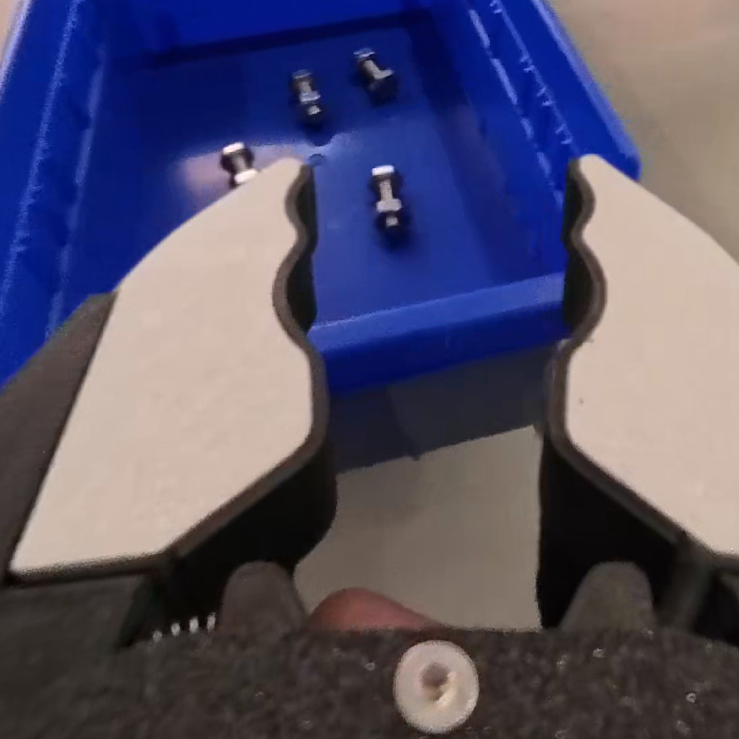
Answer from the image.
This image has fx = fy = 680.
### Please tell me the depth of the blue bin at column 426, row 333 as seen from the camera.
23.6 cm.

### Does point column 174, row 79 lie beyond 31 cm of the camera? Write 1 for yes and 0 for no.
1

### How far does point column 482, row 26 sit from point column 738, row 201?
15.5 cm.

### Give me the depth of point column 482, row 26.
31.3 cm.

